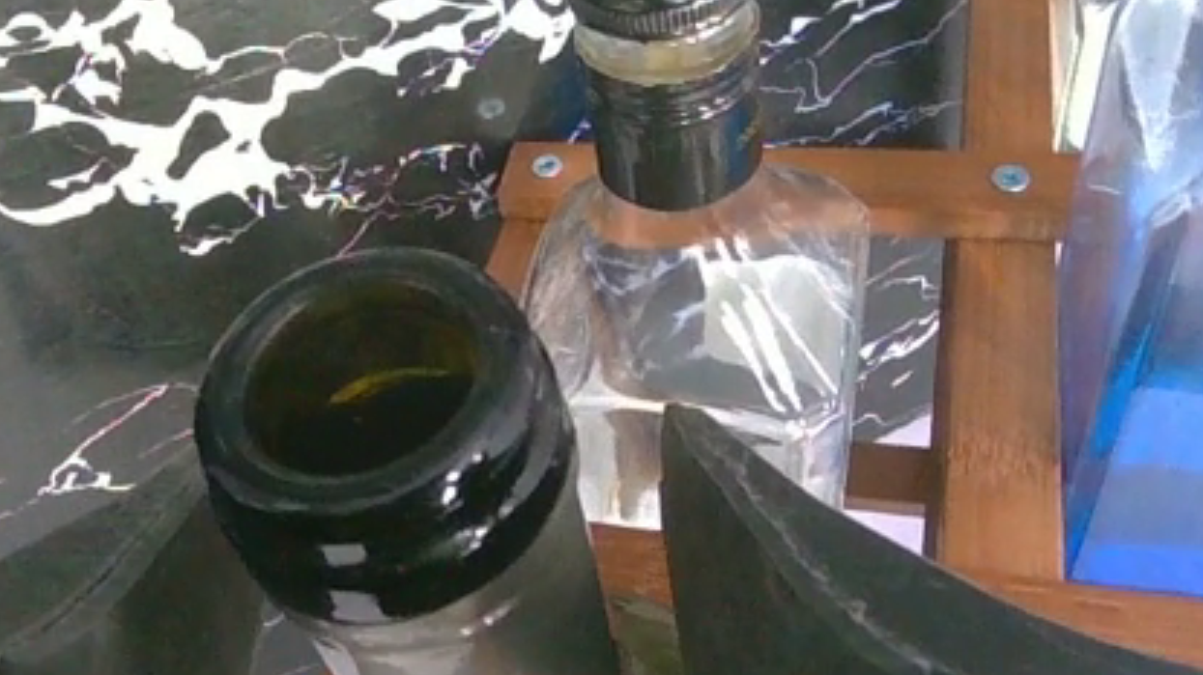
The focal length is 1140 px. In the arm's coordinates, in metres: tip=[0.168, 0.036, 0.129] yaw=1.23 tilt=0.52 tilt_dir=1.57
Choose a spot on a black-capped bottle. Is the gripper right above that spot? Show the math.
Black-capped bottle: pixel (384, 427)
Going straight down, the gripper lands at: (191, 13)
Error right in the picture ~ -0.019 m (measured parallel to the ground, though from here the point appears right of the landing spot)
Error up in the picture ~ 0.024 m (measured parallel to the ground, though from here the point appears below the landing spot)
Picture right, in the arm's axes = (cos(yaw), sin(yaw)) = (cos(1.23), sin(1.23)) = (0.334, 0.942)
Picture up, in the arm's axes = (-sin(yaw), cos(yaw)) = (-0.942, 0.334)
Move = error right * picture right + error up * picture up = -0.019 * (0.334, 0.942) + 0.024 * (-0.942, 0.334) = (-0.029, -0.010) m
Target = tip + move = (0.168, 0.036) + (-0.029, -0.010) = (0.139, 0.026) m
Distance to move = sqrt((-0.029)**2 + (-0.010)**2) = 0.031 m
Lined up (within 0.02 m)? 0.031 >= 0.02, so no
